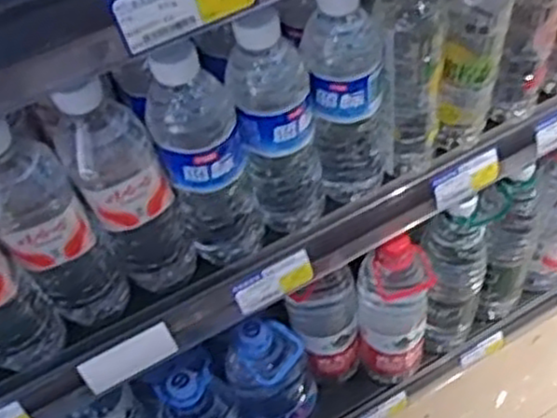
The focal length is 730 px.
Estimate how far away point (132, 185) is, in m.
0.537
